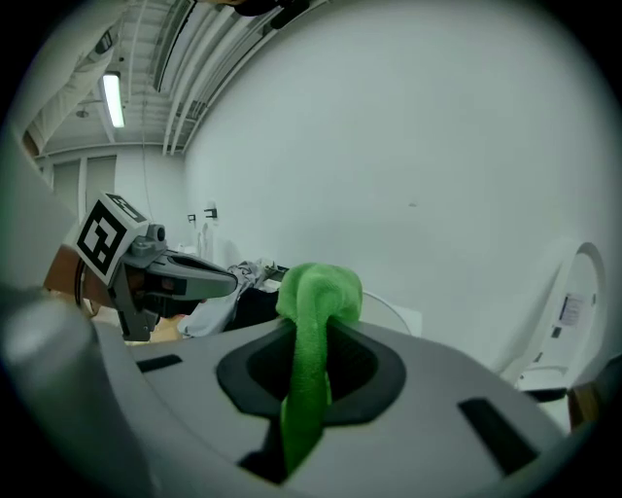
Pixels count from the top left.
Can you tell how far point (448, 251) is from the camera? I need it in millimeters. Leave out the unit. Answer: 369
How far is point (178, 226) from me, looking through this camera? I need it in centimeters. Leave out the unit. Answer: 243.3
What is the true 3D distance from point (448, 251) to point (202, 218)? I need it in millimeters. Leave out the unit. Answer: 2400
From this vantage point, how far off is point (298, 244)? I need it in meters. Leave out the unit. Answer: 0.747
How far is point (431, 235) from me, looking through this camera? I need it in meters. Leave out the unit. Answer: 0.397
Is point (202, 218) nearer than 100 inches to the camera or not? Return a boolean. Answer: True
